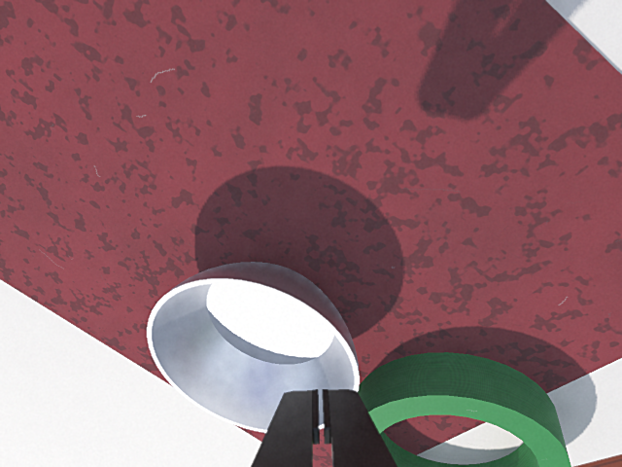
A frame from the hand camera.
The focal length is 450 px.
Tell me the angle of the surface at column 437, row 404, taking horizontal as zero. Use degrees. 0
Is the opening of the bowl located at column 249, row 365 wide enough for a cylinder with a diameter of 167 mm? No
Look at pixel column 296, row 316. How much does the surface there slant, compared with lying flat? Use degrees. 0
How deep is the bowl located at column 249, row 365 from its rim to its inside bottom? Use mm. 28
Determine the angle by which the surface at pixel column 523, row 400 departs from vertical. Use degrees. 0
